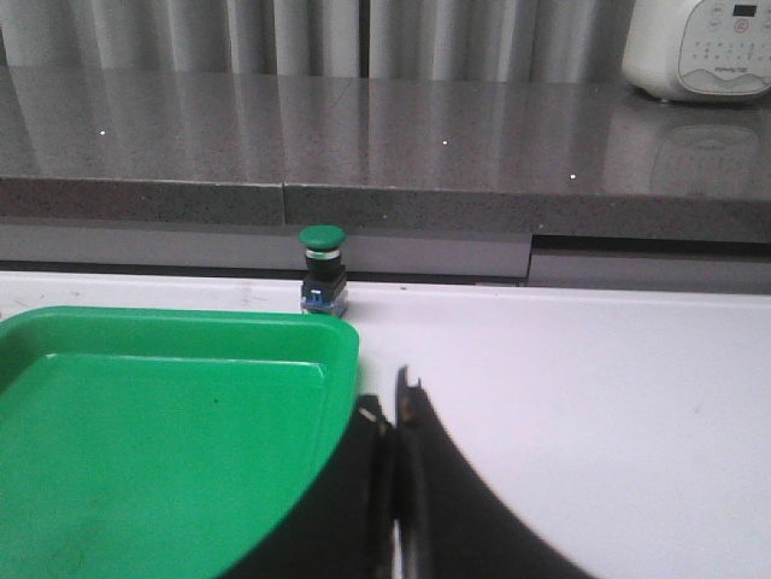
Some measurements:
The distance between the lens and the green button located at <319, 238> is 46.7 centimeters.
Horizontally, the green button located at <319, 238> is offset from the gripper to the left.
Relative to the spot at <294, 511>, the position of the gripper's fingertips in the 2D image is higher.
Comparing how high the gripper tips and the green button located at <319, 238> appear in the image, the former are lower.
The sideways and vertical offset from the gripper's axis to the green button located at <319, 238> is 5.5 centimeters to the left and 6.5 centimeters down.
